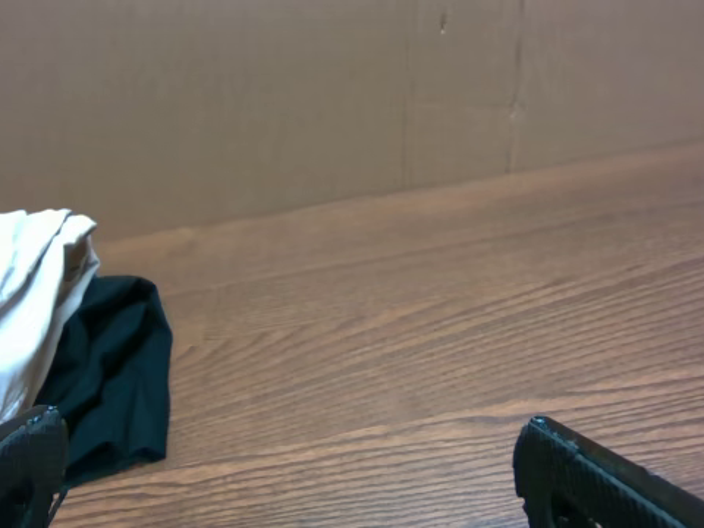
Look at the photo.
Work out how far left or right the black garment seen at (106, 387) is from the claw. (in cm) left: 13.2
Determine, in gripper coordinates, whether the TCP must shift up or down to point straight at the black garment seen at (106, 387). down
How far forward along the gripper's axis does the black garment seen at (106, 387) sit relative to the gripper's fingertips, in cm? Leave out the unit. 19.1
